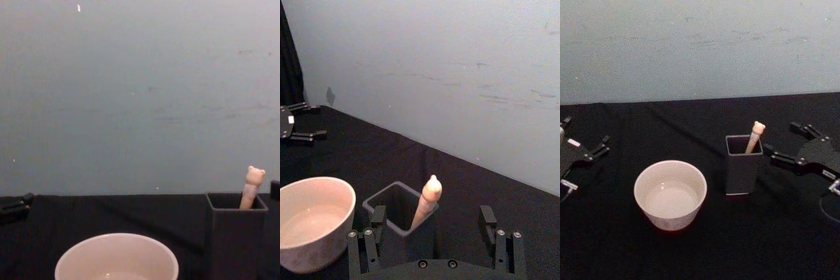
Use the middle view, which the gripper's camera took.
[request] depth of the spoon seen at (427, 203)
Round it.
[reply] about 0.21m
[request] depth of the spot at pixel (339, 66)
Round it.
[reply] about 0.76m
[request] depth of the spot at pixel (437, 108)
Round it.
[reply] about 0.55m
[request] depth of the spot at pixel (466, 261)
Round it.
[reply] about 0.30m
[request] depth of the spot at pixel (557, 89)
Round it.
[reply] about 0.37m
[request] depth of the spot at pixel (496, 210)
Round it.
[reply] about 0.39m
